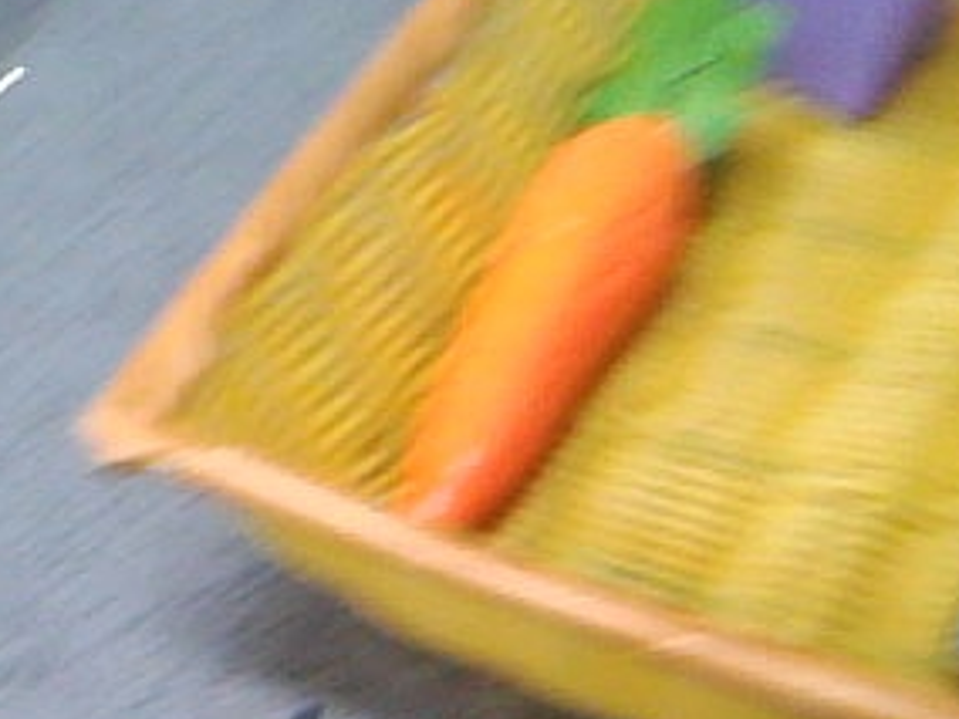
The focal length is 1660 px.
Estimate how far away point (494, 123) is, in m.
0.43
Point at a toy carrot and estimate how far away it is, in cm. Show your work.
Location: (595, 237)
Endpoints: (518, 197), (669, 272)
Size in the image = sqrt((669 - 518)^2 + (272 - 197)^2) = 169 px
Real size: about 4.1 cm
Depth = focal length * real size / size in the image = 1660 * 4.1 / 169 = 40.3 cm
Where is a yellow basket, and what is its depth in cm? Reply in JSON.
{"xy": [737, 562], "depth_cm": 35.8}
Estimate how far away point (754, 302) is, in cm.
42.2
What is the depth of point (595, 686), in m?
0.29
